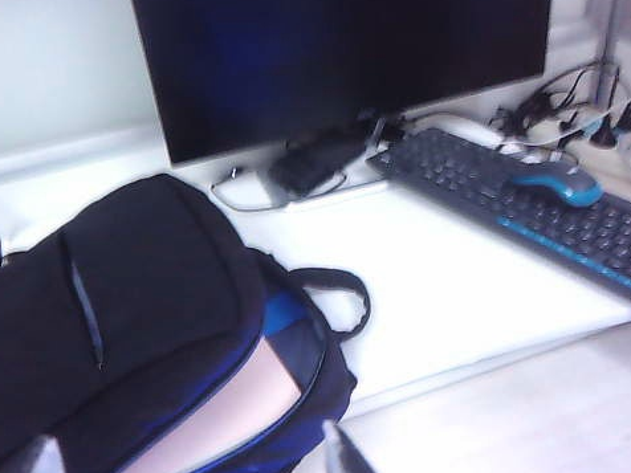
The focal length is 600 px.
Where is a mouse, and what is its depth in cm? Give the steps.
Location: (562, 179)
Endpoints: (521, 165), (601, 196)
Span in pixels = √((601 - 521)² + (196 - 165)²) = 86 px
Actual span ≈ 9.9 cm
Depth = focal length × actual span / span in pixels = 600 × 9.9 / 86 = 69.1 cm
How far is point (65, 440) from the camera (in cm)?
42.4
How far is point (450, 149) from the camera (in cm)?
82.9
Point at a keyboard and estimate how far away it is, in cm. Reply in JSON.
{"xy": [606, 241], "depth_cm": 63.9}
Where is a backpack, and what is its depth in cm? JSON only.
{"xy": [97, 341], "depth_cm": 48.3}
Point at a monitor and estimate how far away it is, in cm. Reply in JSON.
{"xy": [300, 9], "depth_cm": 72.0}
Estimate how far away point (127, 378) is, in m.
0.438
